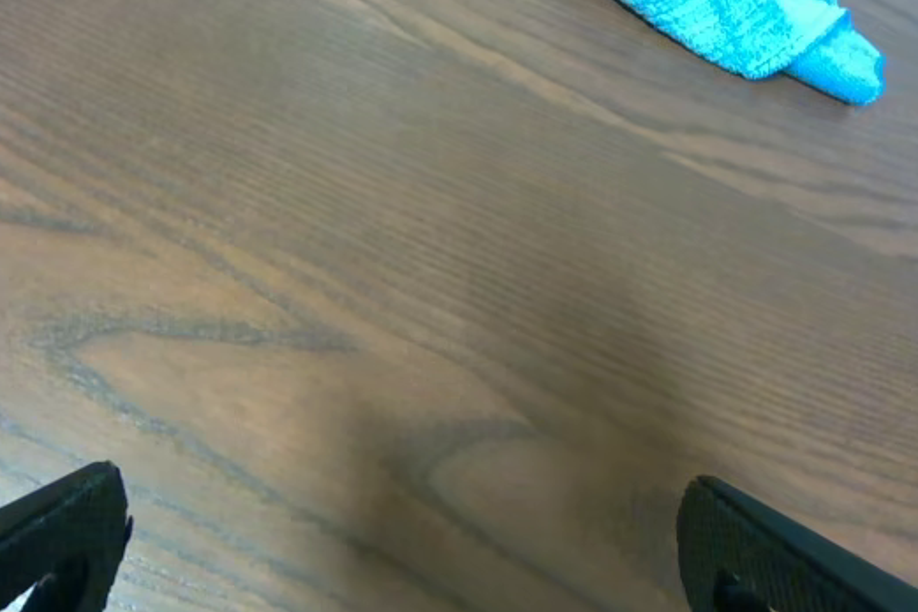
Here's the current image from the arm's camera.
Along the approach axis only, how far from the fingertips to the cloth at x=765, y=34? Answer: Approximately 0.312 metres
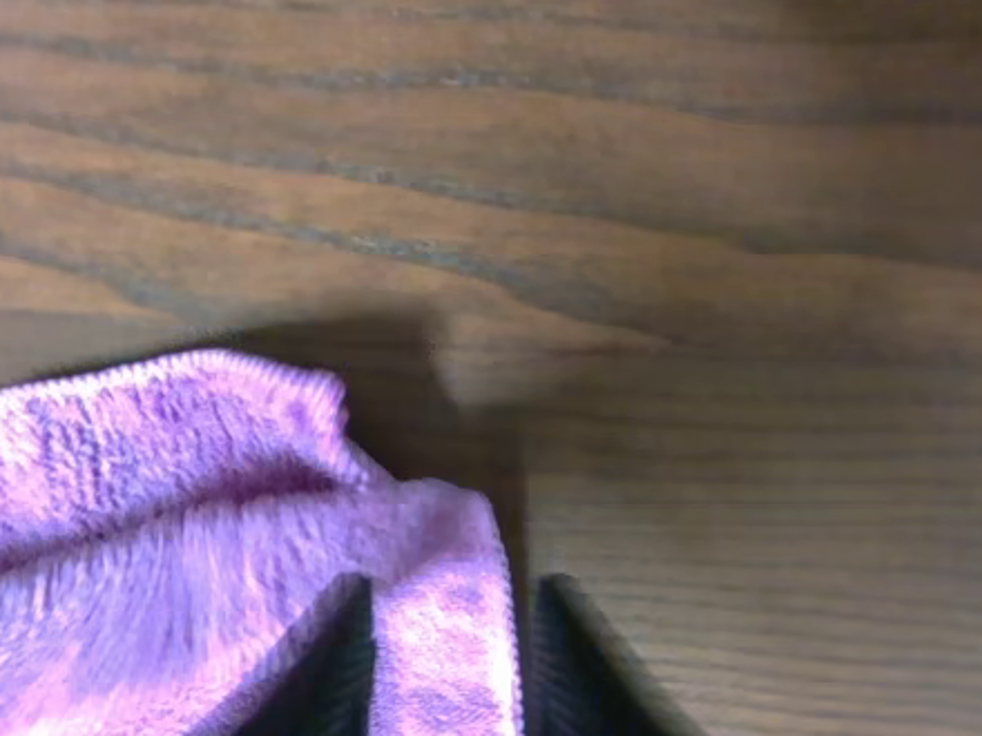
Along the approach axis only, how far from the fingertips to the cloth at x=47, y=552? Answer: Approximately 0.047 metres
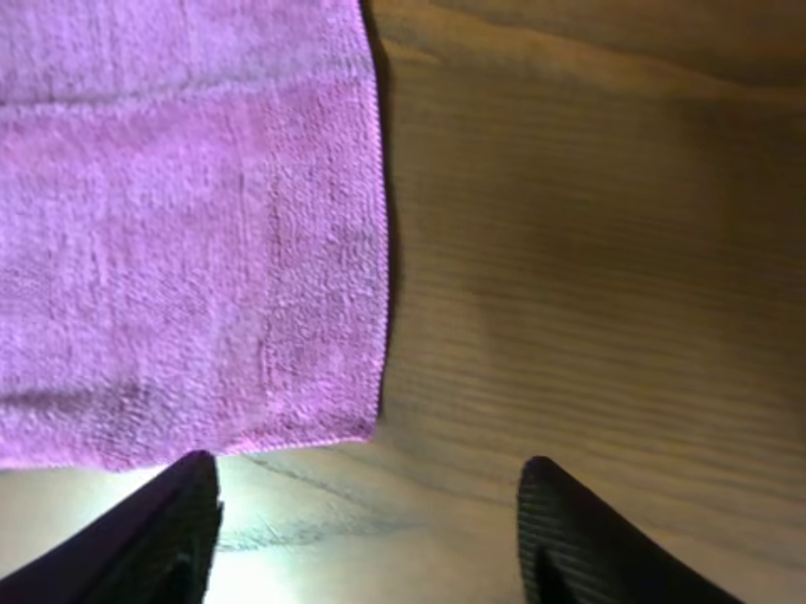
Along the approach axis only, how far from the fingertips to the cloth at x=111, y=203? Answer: Approximately 0.147 metres
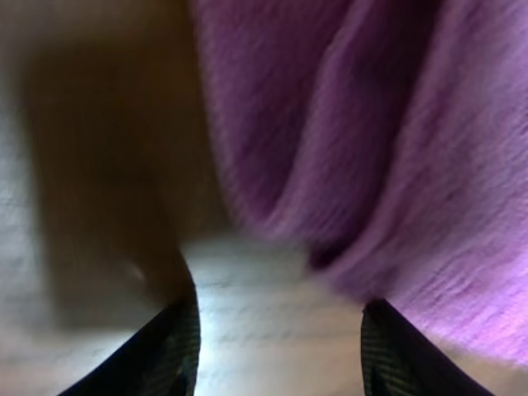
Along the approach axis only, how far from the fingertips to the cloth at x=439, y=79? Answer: Approximately 0.018 metres
